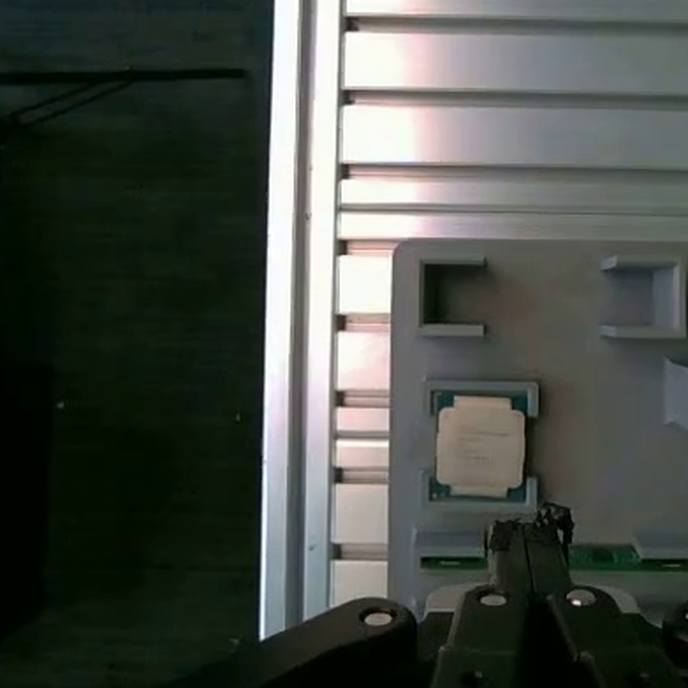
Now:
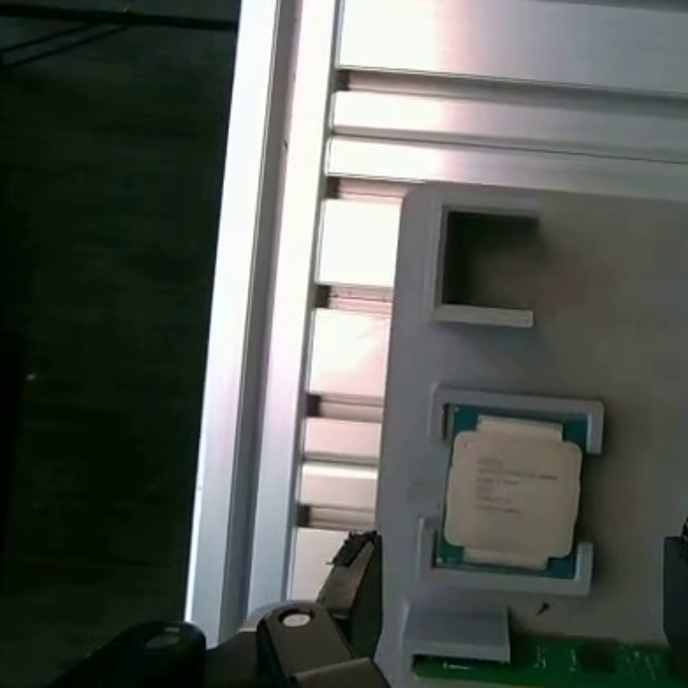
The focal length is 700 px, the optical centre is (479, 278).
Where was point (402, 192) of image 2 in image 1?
[393, 247]
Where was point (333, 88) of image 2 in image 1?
[339, 177]
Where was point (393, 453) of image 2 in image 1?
[398, 427]
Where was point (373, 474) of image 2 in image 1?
[386, 443]
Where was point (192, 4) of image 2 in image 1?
[185, 55]
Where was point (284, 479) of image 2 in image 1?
[323, 452]
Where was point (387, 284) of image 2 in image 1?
[386, 311]
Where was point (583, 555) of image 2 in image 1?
[530, 485]
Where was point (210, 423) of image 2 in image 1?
[270, 416]
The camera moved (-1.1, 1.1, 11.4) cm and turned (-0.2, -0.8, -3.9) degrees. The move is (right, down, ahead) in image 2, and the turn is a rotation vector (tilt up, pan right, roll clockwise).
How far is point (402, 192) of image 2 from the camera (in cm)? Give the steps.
Same point in image 1: (393, 247)
Lens distortion: small
With the camera's turn undone = (393, 247) rotated by (0.2, 0.8, 3.9) degrees = (405, 239)
Shift in y = 239 − 192 = 47 px
Pixels from centre = 239 − 278 = -39 px
Depth = (focal length × move down − pixels from centre × move ahead) ÷ shift = (700 × 1.1 − (-39) × 11.4) ÷ 47 = (770 − (-444.6)) ÷ 47 = 1214.6 ÷ 47 = 25.8 cm
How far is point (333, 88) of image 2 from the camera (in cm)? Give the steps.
Same point in image 1: (339, 177)
Lens distortion: small
With the camera's turn undone = (339, 177) rotated by (0.2, 0.8, 3.9) degrees = (356, 166)
Shift in y = 166 − 88 = 78 px
Pixels from centre = 166 − 278 = -112 px
Depth = (focal length × move down − pixels from centre × move ahead) ÷ shift = (700 × 1.1 − (-112) × 11.4) ÷ 78 = (770 − (-1276.8)) ÷ 78 = 2046.8 ÷ 78 = 26.2 cm
